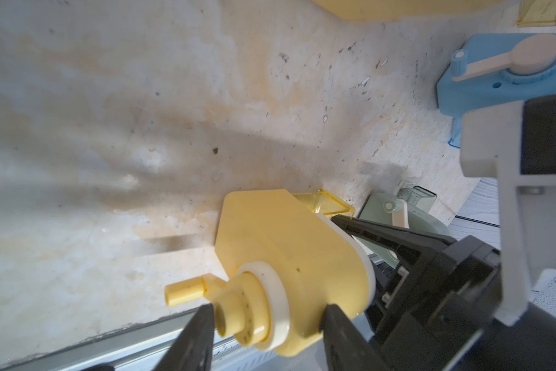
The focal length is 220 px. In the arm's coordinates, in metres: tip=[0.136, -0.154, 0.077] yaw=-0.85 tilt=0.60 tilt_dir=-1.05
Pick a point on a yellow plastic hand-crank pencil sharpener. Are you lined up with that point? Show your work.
Yellow plastic hand-crank pencil sharpener: pixel (290, 268)
Where the gripper would land if it went straight down: (258, 305)
Gap right in the image ≈ 0.015 m
Gap up in the image ≈ 0.013 m
Image right, in the arm's axes = (cos(yaw), sin(yaw)) = (cos(-0.85), sin(-0.85)) = (0.660, -0.751)
Image up, in the arm's axes = (-sin(yaw), cos(yaw)) = (0.751, 0.660)
Move = gap right × image right + gap up × image up = 0.015 × (0.660, -0.751) + 0.013 × (0.751, 0.660) = (0.020, -0.003) m
Goal = tip + move = (0.136, -0.154) + (0.020, -0.003) = (0.156, -0.157) m
Length of the move = √(0.020² + (-0.003)²) = 0.02022 m
Lined up (within 0.02 m)? 0.02022 ≥ 0.02, so no
